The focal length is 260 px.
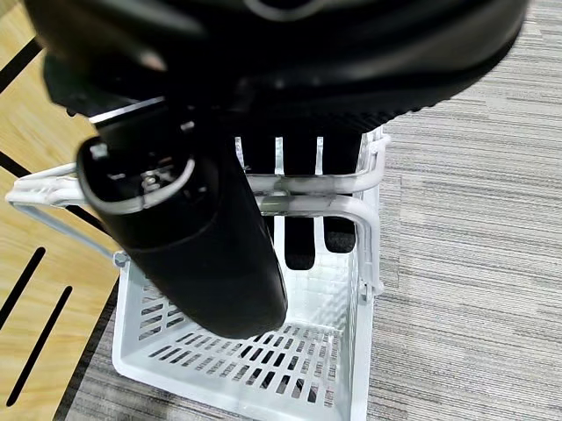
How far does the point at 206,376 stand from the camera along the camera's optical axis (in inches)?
11.72

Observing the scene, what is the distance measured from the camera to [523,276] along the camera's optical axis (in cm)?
59.2

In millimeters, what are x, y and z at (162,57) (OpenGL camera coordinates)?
(-21, 29, -48)

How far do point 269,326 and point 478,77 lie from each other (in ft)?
0.320

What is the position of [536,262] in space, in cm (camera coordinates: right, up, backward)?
(58.7, -9.9, -60.1)

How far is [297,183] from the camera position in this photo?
101 mm

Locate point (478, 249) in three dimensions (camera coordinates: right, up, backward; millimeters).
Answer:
(473, -72, -634)

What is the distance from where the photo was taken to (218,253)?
6.7 cm

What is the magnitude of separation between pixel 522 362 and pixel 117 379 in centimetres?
86.6

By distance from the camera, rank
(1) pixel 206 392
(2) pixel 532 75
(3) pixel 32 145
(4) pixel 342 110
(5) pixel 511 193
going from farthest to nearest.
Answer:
(2) pixel 532 75 > (5) pixel 511 193 > (3) pixel 32 145 > (1) pixel 206 392 > (4) pixel 342 110

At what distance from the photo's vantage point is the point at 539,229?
0.636m

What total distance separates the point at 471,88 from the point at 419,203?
51.4 centimetres

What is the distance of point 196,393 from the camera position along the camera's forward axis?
0.279 metres

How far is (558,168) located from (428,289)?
0.521 meters

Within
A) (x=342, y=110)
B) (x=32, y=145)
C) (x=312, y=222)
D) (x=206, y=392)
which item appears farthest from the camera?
(x=32, y=145)

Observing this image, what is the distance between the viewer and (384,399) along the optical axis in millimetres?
522

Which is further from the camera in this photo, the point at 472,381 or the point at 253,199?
the point at 472,381

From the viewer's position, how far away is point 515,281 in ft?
1.930

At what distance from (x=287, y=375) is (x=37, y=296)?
1.373 ft

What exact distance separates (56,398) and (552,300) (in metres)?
1.009

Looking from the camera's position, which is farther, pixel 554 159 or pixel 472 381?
pixel 554 159

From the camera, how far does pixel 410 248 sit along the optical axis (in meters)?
0.656
